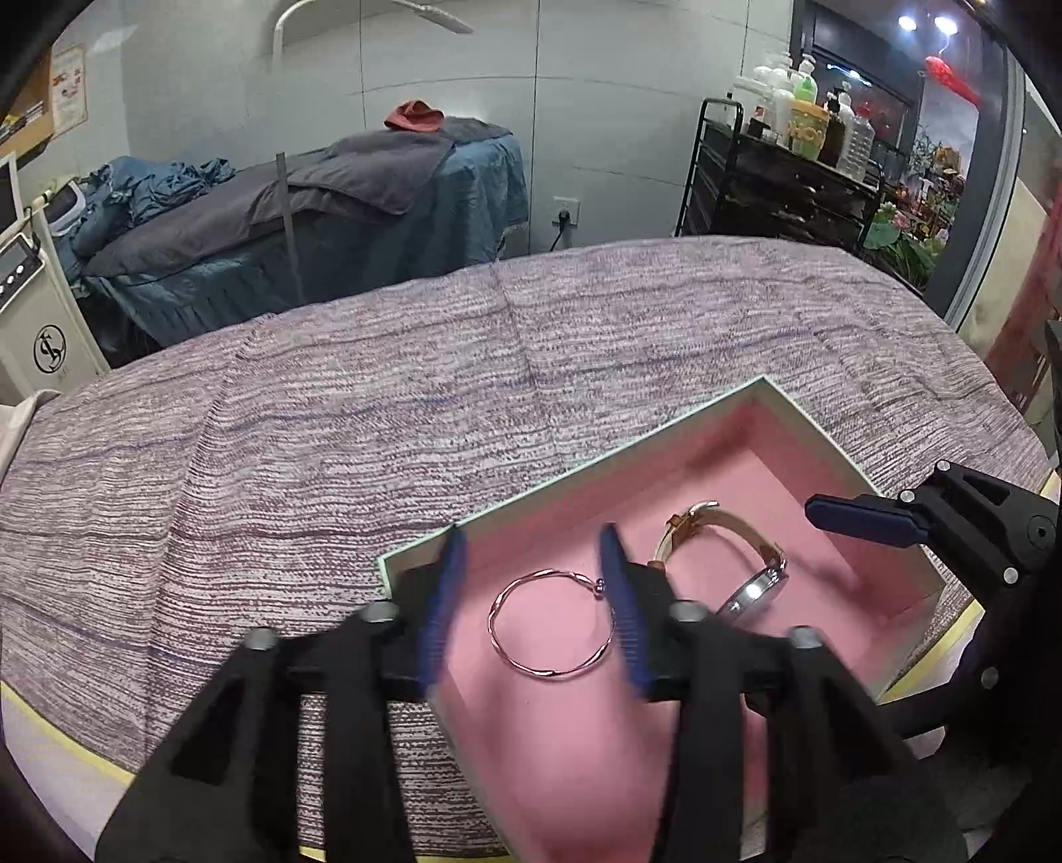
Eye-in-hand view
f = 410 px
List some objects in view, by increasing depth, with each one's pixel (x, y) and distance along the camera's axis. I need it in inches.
pink box: [570, 771]; 4.7 in
silver bracelet: [760, 591]; 5.0 in
gray blanket: [373, 176]; 22.4 in
red cloth: [416, 115]; 23.7 in
black drawer cart: [738, 183]; 24.2 in
massage bed: [216, 261]; 26.5 in

